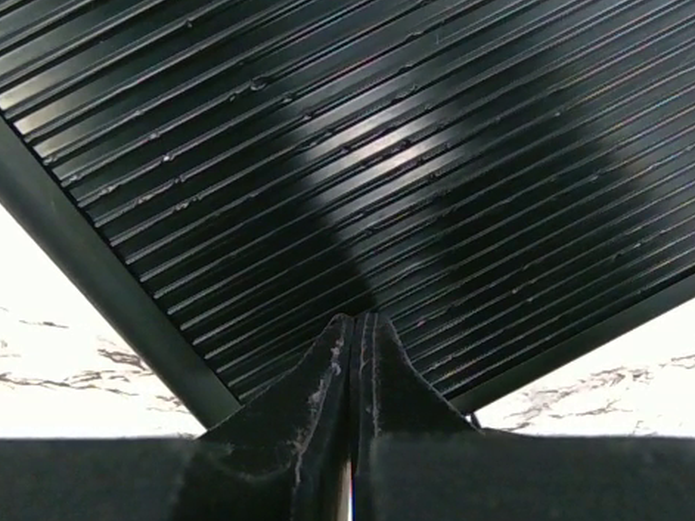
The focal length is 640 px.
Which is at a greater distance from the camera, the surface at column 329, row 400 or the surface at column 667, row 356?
The surface at column 667, row 356, it's more distant.
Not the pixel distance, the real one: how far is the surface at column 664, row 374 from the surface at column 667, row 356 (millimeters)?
That's roughly 11 millimeters.
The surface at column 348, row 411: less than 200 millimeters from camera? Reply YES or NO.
YES
